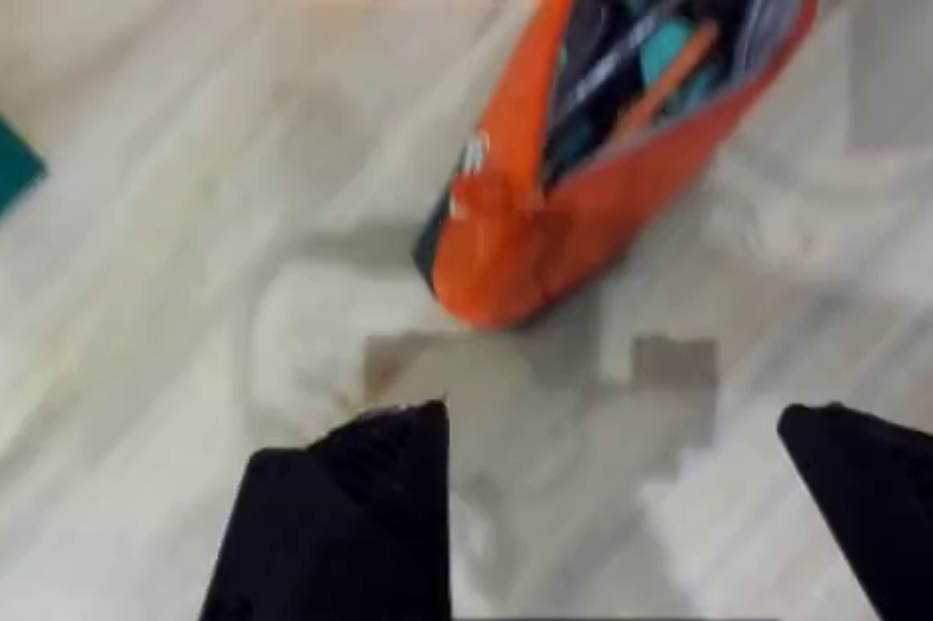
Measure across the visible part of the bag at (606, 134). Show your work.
True size ~ 10.0 cm
Edges: (512, 60), (678, 192)
Apparent size = sqrt((678 - 512)**2 + (192 - 60)**2) = 212 px
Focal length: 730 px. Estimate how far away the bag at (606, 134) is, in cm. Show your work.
Distance = focal length * true size / apparent size = 730 * 10.0 / 212 = 34.4 cm
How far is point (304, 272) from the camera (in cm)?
39.4
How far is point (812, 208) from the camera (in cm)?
39.3
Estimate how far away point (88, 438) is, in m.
0.400
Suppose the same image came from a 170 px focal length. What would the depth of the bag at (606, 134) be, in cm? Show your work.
Distance = focal length * true size / apparent size = 170 * 10.0 / 212 = 8.0 cm
